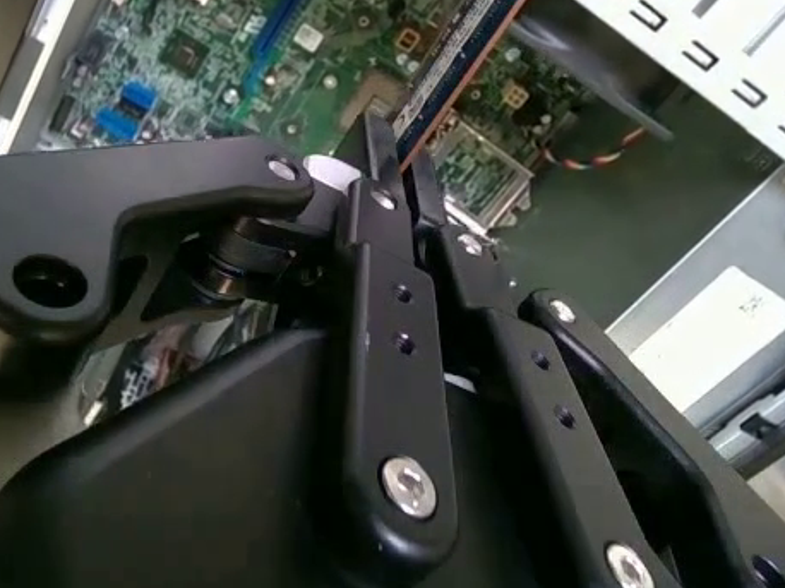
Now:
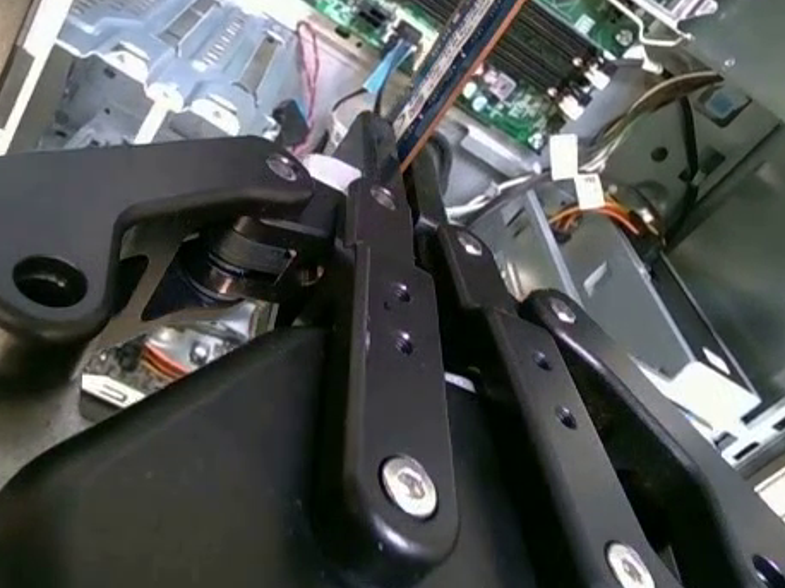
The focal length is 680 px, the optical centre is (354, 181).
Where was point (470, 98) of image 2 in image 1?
hidden
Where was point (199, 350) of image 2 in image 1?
hidden
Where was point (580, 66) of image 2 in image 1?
hidden
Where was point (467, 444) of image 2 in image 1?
on the gripper
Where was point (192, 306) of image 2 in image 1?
on the gripper
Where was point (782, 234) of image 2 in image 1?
hidden
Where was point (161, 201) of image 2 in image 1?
on the gripper
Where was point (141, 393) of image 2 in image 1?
hidden
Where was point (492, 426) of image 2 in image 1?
on the gripper
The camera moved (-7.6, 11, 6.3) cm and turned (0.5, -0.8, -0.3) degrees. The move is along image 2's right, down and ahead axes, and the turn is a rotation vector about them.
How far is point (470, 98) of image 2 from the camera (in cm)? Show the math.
Same point in image 1: hidden, so can't triangulate
Estimated depth ≈ 37.4 cm
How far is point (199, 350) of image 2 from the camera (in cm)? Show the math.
Same point in image 1: hidden, so can't triangulate
Estimated depth ≈ 32.0 cm
